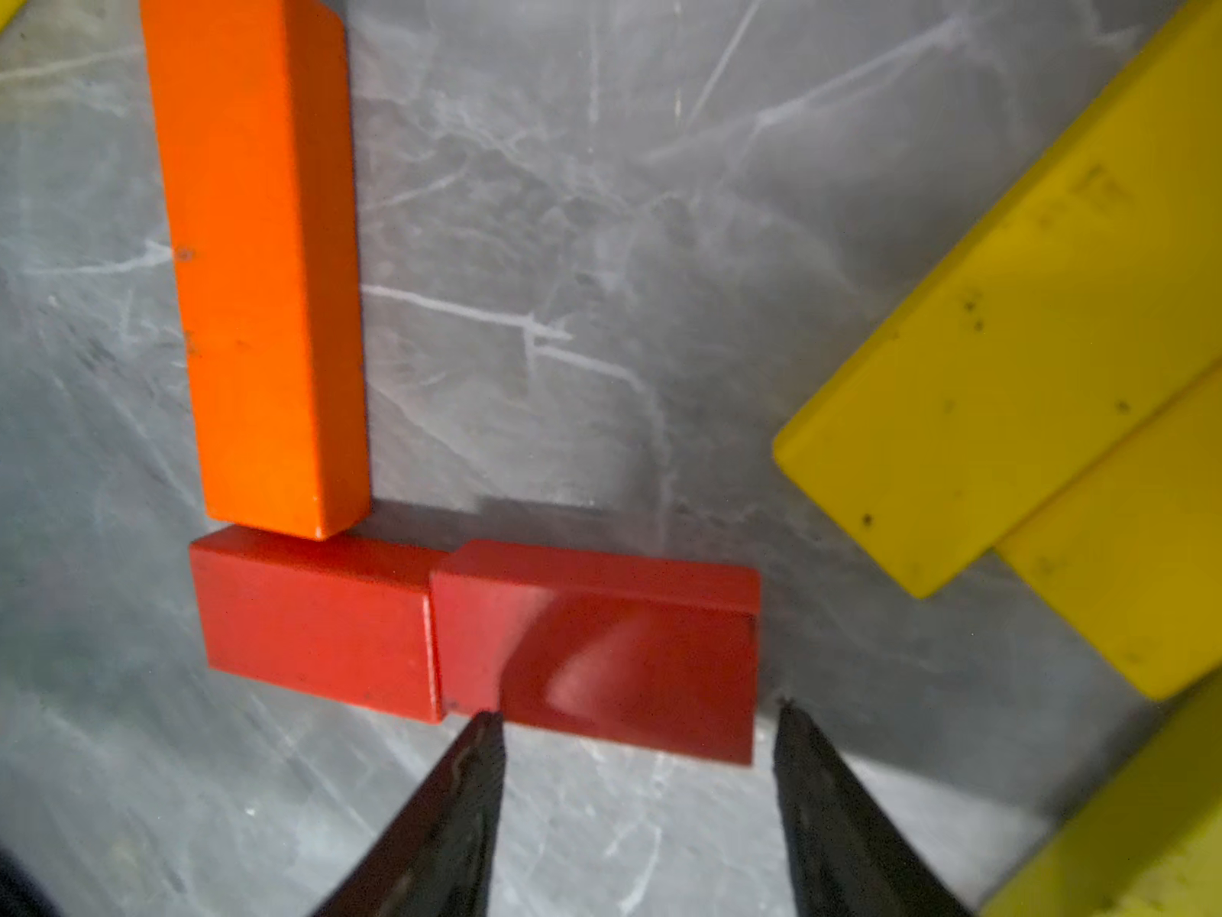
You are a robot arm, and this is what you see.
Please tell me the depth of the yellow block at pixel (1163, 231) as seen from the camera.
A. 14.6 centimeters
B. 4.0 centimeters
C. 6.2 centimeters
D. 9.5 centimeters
C
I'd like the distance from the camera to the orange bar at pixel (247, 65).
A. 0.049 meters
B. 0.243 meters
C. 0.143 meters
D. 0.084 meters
D
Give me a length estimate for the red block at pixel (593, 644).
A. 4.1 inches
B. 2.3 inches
B
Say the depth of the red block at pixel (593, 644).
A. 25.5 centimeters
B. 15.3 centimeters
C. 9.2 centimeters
C
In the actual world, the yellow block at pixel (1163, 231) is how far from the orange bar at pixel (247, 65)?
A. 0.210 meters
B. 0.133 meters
B
